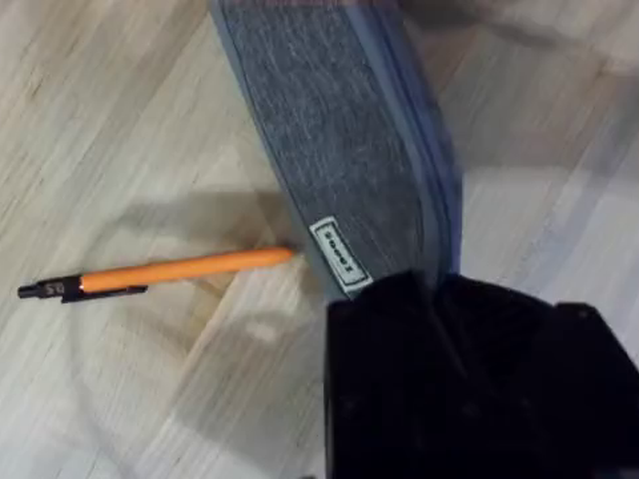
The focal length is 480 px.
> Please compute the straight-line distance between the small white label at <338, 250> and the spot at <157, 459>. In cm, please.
Looks like 15.3 cm.
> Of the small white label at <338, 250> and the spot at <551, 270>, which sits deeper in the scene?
The spot at <551, 270> lies farther out.
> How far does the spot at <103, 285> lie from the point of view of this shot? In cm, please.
The depth is 25.5 cm.
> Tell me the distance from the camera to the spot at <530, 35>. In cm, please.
29.1 cm or so.
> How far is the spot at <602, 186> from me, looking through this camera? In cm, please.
29.1 cm or so.
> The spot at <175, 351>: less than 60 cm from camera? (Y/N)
Y.
